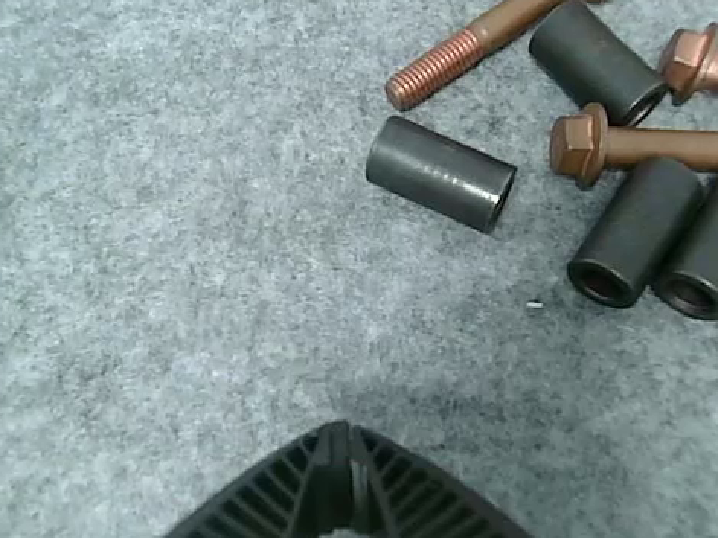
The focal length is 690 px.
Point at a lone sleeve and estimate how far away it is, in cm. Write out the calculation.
Location: (441, 174)
Edges: (373, 145), (504, 202)
Apparent size = sqrt((504 - 373)^2 + (202 - 145)^2) = 143 px
Actual size ≈ 3.5 cm
Depth = focal length * actual size / apparent size = 690 * 3.5 / 143 = 16.9 cm
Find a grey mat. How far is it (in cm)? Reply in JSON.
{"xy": [89, 261], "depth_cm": 17.5}
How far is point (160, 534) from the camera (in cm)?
15.4
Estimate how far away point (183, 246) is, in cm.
17.6
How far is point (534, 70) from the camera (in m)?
0.191
